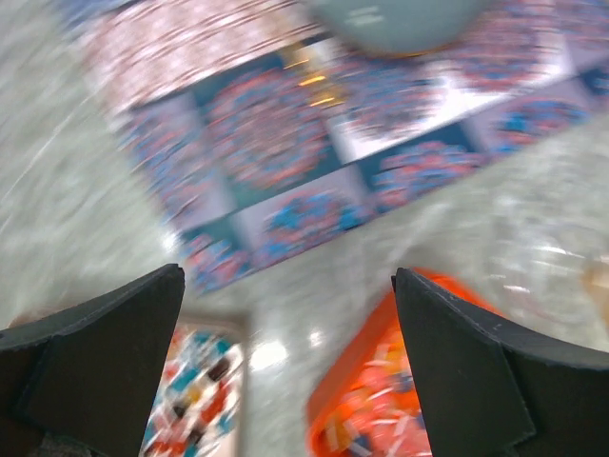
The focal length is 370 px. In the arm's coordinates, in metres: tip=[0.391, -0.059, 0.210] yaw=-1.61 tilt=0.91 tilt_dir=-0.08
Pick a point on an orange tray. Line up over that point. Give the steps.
Orange tray: at (324, 405)
Going straight down, the gripper lands at: (286, 256)
Offset right in the picture ≈ 0.035 m
Offset up in the picture ≈ -0.129 m
Picture right, in the arm's axes = (cos(yaw), sin(yaw)) = (cos(-1.61), sin(-1.61)) = (-0.039, -0.999)
Picture up, in the arm's axes = (-sin(yaw), cos(yaw)) = (0.999, -0.039)
Move = offset right · picture right + offset up · picture up = 0.035 · (-0.039, -0.999) + (-0.129) · (0.999, -0.039) = (-0.130, -0.030) m
New position = tip + move = (0.391, -0.059) + (-0.130, -0.030) = (0.261, -0.089) m
Distance to move = √((-0.130)² + (-0.030)²) = 0.133 m
Lined up to begin with (within 0.02 m)? 0.133 ≥ 0.02, so no
